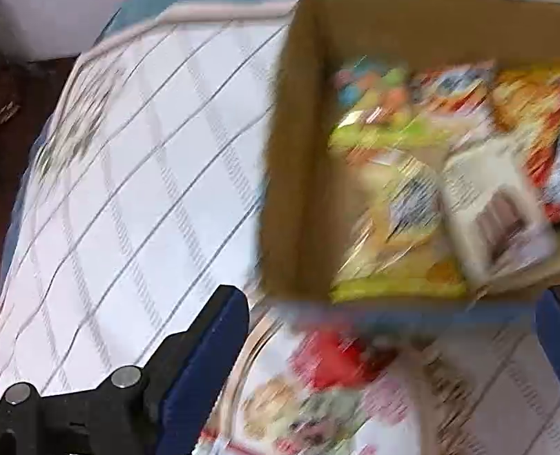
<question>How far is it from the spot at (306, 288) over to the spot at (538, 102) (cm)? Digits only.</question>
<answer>24.6</answer>
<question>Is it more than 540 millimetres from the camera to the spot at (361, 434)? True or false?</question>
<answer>false</answer>
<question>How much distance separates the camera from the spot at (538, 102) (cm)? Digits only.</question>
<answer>29.8</answer>
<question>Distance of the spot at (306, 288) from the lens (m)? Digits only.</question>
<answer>0.301</answer>
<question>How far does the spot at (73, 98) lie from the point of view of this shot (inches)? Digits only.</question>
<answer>19.6</answer>
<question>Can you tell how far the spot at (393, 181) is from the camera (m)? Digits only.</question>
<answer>0.282</answer>
